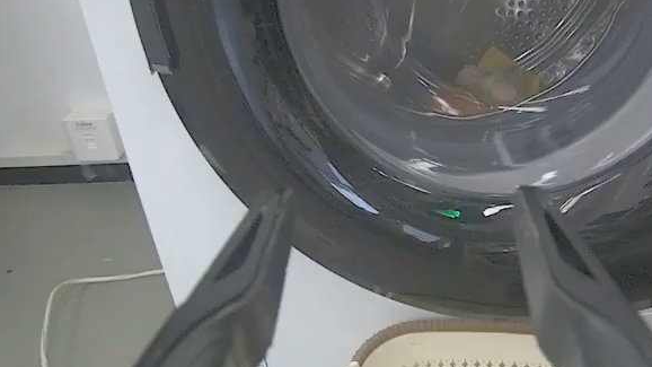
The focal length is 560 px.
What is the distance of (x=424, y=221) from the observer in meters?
0.472

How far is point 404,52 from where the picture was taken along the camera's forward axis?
0.466 metres

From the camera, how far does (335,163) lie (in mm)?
467

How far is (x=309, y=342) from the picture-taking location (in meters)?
0.612

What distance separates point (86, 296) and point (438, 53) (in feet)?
2.353

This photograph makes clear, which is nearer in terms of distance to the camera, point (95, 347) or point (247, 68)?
point (247, 68)

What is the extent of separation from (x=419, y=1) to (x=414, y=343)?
33.7cm

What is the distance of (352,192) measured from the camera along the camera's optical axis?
47.1 cm

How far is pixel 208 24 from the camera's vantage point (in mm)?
416

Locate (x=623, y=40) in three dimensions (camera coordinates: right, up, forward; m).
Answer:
(0.243, 0.118, 0.420)

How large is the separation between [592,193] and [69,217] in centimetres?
99.9

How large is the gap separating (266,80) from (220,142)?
6.3 centimetres

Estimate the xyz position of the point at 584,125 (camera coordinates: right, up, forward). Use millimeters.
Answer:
(224, 50, 453)

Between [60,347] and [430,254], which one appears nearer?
[430,254]

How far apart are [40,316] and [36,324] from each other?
0.59 inches

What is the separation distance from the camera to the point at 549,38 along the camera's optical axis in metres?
0.439

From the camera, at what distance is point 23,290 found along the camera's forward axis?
96.3 centimetres

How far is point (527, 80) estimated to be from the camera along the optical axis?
0.460m

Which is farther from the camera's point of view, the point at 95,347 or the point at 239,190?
the point at 95,347

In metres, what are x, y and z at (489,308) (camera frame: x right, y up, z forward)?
(0.145, -0.113, 0.482)

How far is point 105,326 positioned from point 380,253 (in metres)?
0.542
